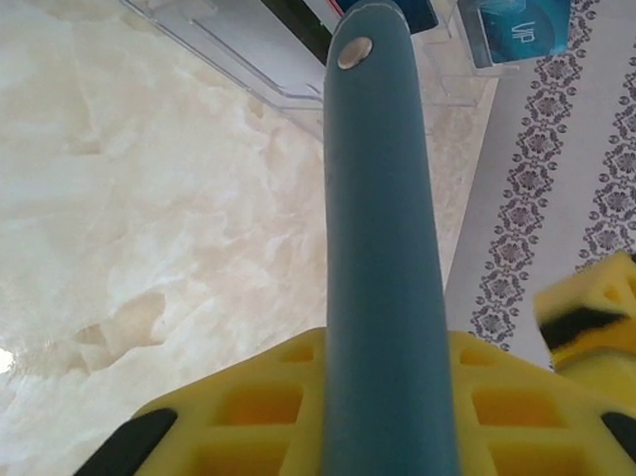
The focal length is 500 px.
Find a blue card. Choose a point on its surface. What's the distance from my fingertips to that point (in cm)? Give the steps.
Where the fingertips would meet: pixel (388, 358), depth: about 9.4 cm
Blue card: pixel (523, 25), depth: about 26.8 cm
Ahead = object depth - fingertip depth = 26.8 - 9.4 = 17.4 cm
Right of the fingertips: about 7.4 cm
Down from the fingertips: about -11.5 cm
Distance = sqrt(ahead^2 + right^2 + down^2) = sqrt(17.4^2 + 7.4^2 + (-11.5)^2) = 22.1 cm
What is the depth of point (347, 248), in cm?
6.6
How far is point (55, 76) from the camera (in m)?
0.147
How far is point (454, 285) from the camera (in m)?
0.819
